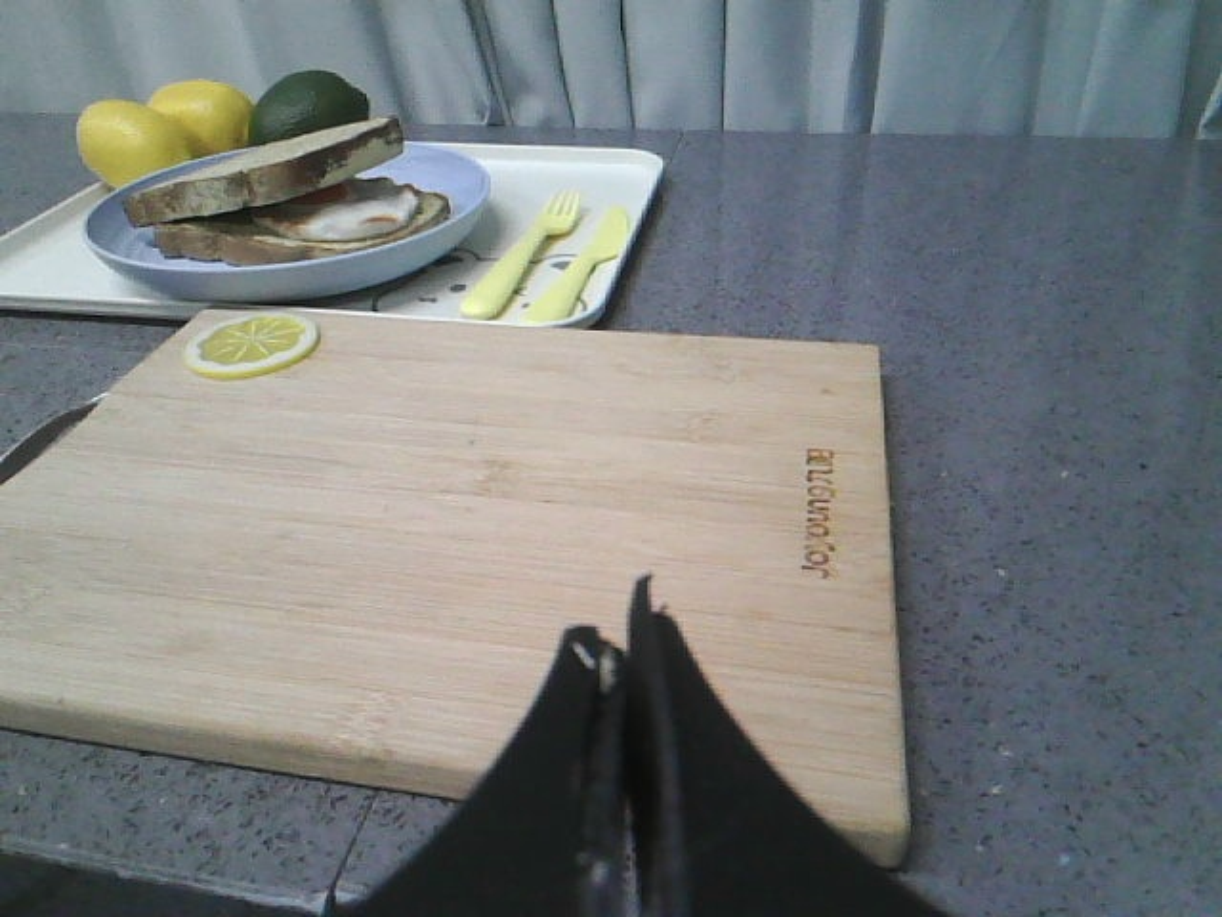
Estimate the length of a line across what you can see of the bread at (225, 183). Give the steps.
Physical size: about 15.8 cm
Endpoints: (125, 208), (402, 141)
Apparent size = sqrt((402 - 125)^2 + (208 - 141)^2) = 285 px
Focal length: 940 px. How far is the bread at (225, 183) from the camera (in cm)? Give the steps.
Depth = focal length * physical size / apparent size = 940 * 15.8 / 285 = 52.1 cm
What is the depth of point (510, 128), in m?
0.766
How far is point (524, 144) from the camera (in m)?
0.728
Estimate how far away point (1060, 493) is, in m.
0.355
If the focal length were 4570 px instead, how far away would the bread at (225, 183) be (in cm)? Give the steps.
Depth = focal length * physical size / apparent size = 4570 * 15.8 / 285 = 253.4 cm
